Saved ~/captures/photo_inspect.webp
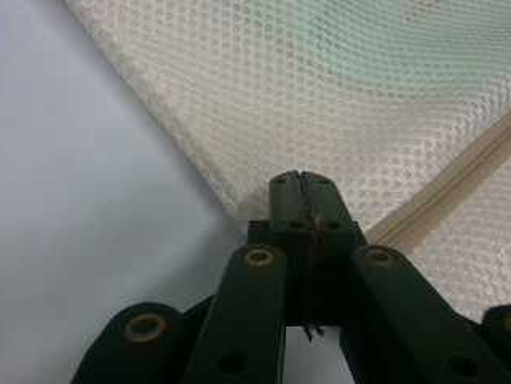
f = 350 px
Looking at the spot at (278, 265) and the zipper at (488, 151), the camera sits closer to the spot at (278, 265).
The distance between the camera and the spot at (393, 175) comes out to 4.1 inches.
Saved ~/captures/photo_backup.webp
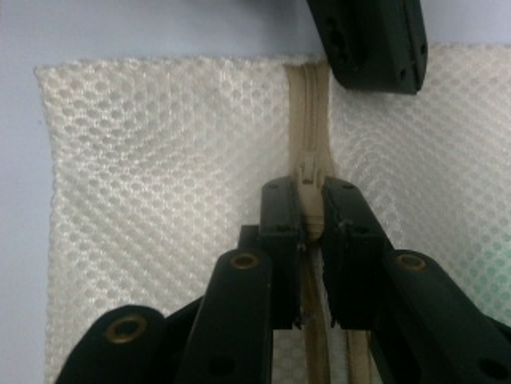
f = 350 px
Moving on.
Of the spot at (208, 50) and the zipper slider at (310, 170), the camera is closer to the zipper slider at (310, 170).
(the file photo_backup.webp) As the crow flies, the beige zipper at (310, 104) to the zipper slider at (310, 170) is 0.8 inches.
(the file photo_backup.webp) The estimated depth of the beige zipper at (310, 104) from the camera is 4.0 inches.
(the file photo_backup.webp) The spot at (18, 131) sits 4.7 inches from the camera.
